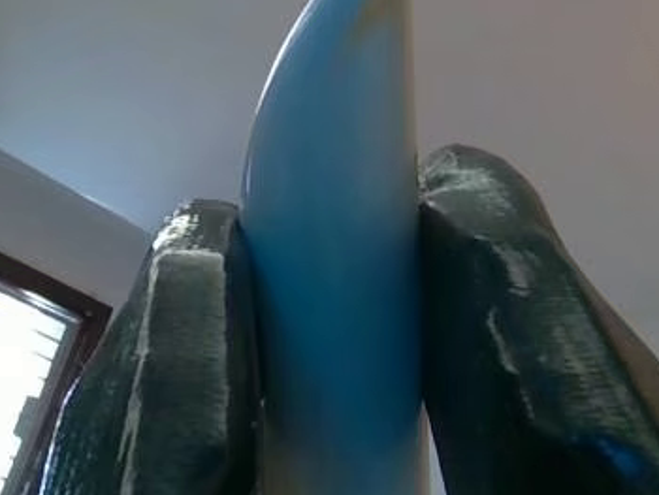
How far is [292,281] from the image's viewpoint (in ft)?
0.266

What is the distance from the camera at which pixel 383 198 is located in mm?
83

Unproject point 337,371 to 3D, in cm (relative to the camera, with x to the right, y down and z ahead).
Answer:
(0.1, 1.3, 8.3)

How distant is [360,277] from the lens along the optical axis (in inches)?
3.19

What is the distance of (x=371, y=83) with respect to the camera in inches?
3.20

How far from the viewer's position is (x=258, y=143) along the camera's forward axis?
0.083 metres

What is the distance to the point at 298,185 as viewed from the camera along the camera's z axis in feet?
0.266

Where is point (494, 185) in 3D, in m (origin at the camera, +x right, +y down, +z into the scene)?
(0.019, -0.007, 0.090)

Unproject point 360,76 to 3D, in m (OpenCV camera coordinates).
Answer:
(0.003, -0.018, 0.081)

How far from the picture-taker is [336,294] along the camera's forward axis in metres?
0.081

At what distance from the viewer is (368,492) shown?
0.291ft

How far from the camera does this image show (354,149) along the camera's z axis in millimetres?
82
